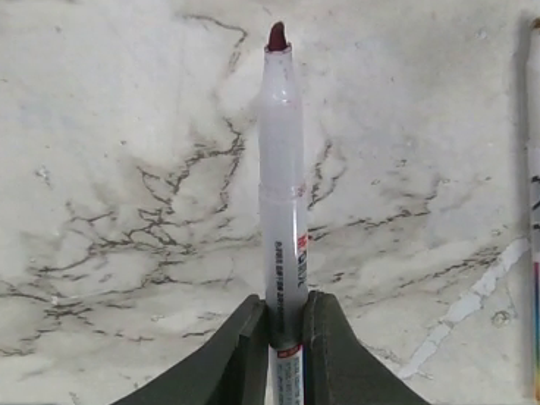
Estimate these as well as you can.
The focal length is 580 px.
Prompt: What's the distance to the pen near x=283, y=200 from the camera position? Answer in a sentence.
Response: Seen from the camera, the pen near x=283, y=200 lies at a depth of 4.5 inches.

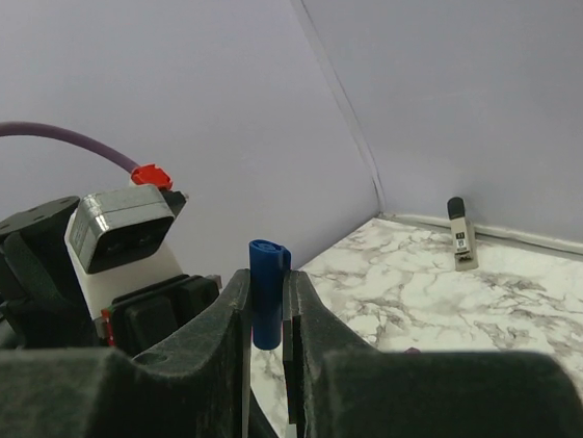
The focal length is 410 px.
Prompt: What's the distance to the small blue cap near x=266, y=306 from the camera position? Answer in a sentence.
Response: Seen from the camera, the small blue cap near x=266, y=306 lies at a depth of 5.8 inches.

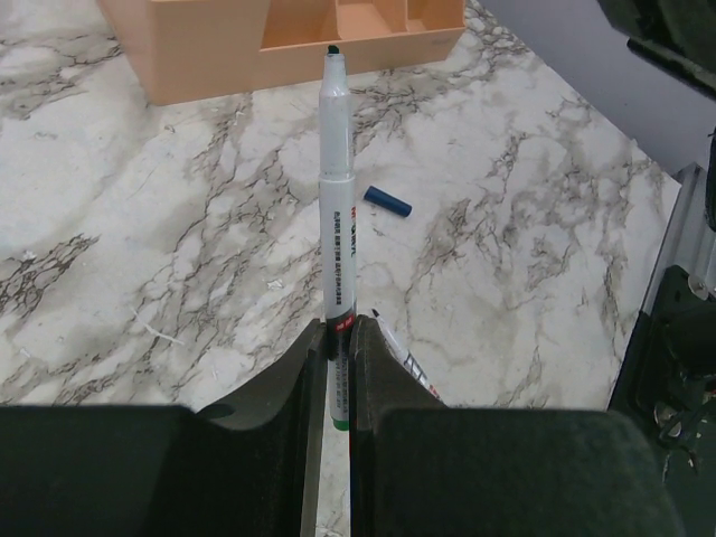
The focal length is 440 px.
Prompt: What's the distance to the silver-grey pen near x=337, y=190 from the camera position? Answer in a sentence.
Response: Seen from the camera, the silver-grey pen near x=337, y=190 lies at a depth of 4.5 inches.

